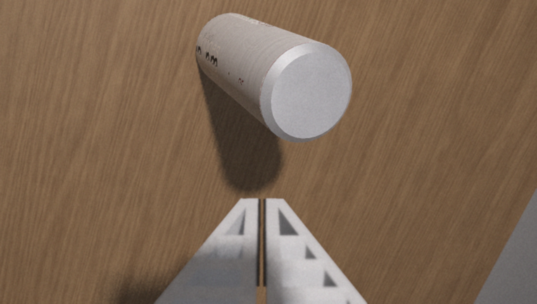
Vertical offset of the spot at pixel <208, 210> w.r.t. gripper axis, tool frame. -> 163 mm down
Is the can less than 200 mm away from the gripper tips or not? Answer yes or no. -> yes
hey which is nearer the gripper tips, the spot at pixel <459, 6> or the spot at pixel <322, 101>? -> the spot at pixel <322, 101>
At what distance from the camera does the spot at pixel <208, 210> appear? -> 384 mm
What lateral offset do the fingertips have to make up to be aligned with the spot at pixel <208, 210>? -> 49 mm to the left
